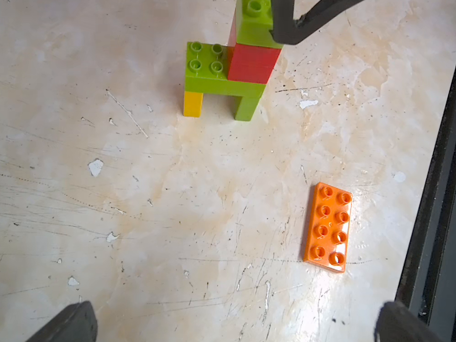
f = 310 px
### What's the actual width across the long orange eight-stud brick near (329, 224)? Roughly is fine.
3 centimetres

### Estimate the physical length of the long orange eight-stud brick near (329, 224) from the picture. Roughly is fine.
6 centimetres

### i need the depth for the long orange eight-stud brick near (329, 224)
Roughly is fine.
25 centimetres

